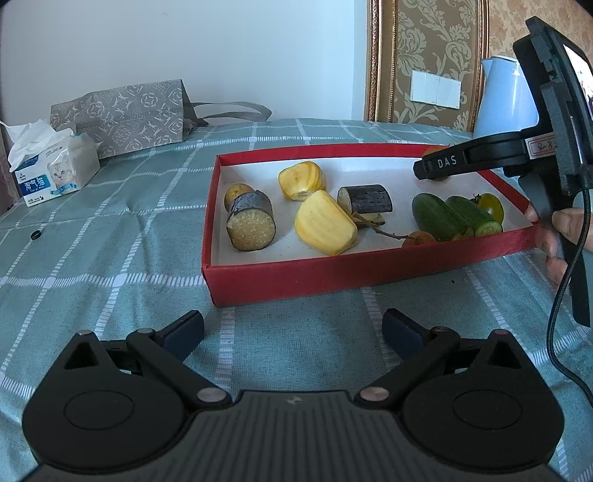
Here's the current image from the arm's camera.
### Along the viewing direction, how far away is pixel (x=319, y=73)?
Roughly 65.2 centimeters.

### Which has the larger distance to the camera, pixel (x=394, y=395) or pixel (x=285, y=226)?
Probably pixel (x=285, y=226).

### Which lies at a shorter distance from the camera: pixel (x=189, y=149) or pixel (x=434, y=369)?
Pretty sure it's pixel (x=434, y=369).

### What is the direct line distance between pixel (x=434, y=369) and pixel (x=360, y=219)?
Around 15.0 centimeters, point to point.

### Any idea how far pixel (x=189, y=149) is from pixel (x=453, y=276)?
approx 41.5 centimeters

